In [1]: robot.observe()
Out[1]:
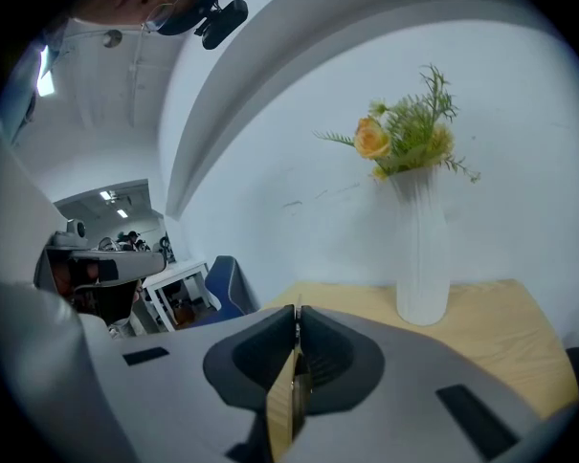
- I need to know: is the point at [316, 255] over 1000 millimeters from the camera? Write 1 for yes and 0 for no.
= 0
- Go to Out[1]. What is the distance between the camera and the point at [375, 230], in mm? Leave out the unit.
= 307
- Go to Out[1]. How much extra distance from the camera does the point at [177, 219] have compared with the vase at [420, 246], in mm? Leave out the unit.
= 1898
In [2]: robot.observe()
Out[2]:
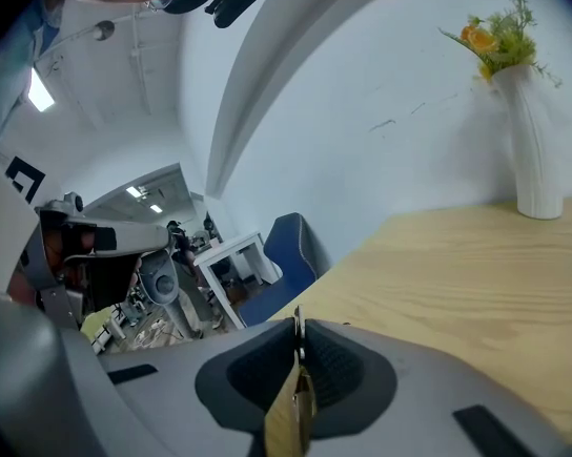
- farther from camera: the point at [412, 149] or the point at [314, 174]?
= point at [314, 174]
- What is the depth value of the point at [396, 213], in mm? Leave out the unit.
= 424
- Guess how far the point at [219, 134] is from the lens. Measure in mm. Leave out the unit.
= 1003
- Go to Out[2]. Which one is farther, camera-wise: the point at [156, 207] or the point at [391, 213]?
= point at [156, 207]
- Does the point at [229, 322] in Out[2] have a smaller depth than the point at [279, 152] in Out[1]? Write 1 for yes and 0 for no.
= 0
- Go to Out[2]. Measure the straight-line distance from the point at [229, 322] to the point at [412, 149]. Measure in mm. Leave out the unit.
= 2448
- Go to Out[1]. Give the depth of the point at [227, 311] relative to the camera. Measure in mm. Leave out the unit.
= 924
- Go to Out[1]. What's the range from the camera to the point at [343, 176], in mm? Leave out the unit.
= 327
